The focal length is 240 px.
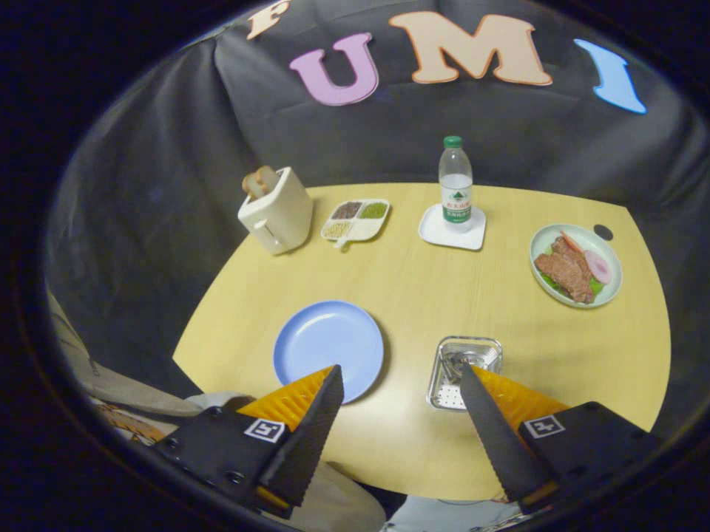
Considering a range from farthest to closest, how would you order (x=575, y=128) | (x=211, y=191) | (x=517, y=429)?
(x=211, y=191) > (x=575, y=128) > (x=517, y=429)

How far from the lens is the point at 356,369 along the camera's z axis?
0.357 m

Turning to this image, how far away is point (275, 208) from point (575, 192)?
2.544 feet

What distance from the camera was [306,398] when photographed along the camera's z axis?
99 mm

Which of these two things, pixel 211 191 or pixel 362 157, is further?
pixel 211 191

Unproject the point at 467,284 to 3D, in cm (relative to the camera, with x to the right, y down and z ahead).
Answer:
(19.4, 3.7, 38.9)

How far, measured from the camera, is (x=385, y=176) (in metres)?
0.735

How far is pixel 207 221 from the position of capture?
0.873 metres

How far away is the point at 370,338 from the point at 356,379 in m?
0.083

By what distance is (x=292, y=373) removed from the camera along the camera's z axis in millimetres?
388

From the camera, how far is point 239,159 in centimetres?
84.3

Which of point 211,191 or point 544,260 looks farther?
point 211,191

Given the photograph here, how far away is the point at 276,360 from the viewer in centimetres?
39.8

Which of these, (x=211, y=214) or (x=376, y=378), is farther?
(x=211, y=214)

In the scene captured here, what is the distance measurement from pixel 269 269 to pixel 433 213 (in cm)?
44.0

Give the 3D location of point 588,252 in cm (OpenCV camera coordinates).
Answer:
(43.9, -3.8, 30.2)

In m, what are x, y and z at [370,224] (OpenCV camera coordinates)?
(0.033, -0.110, 0.559)

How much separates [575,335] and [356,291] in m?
0.410

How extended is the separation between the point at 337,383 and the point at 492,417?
0.088m

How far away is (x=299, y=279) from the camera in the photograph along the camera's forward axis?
1.793 feet

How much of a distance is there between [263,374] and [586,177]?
944 millimetres

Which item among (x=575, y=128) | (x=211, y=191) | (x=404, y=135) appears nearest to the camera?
(x=575, y=128)

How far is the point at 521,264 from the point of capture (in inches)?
14.52
